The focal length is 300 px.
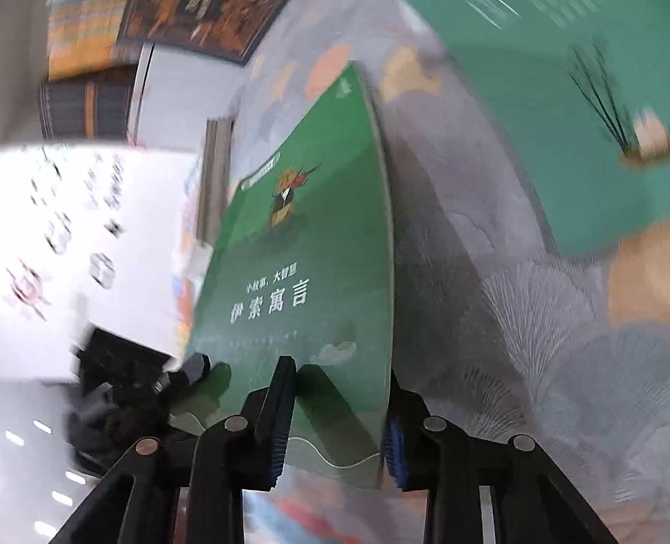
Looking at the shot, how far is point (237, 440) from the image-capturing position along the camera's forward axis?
6.8 centimetres

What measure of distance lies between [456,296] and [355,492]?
0.14 m

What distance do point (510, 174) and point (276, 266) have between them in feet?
0.42

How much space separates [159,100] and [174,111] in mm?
44

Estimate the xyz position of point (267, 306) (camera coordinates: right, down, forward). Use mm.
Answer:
(-37, 19, 162)

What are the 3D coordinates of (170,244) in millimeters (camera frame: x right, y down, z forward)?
(-955, -171, 1558)

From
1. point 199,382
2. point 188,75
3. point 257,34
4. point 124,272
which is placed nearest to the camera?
point 199,382

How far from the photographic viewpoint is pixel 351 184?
146mm

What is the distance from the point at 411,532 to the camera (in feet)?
0.38

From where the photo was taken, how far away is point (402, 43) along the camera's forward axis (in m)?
0.13

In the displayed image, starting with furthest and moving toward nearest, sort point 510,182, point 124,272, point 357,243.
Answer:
point 124,272, point 357,243, point 510,182

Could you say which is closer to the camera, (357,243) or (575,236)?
(575,236)

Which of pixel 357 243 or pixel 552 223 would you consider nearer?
pixel 552 223

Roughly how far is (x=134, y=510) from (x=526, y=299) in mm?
130

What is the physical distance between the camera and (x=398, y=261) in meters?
0.14

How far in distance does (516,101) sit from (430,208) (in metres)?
0.06

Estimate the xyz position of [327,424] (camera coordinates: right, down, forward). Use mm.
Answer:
(-3, 59, 106)

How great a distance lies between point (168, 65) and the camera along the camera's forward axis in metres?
0.37

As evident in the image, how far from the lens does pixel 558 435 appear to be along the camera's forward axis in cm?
7.2

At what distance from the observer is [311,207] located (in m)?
0.17

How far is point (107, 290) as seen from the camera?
1271mm

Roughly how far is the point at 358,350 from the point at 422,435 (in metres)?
0.04

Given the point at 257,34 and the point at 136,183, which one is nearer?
the point at 257,34
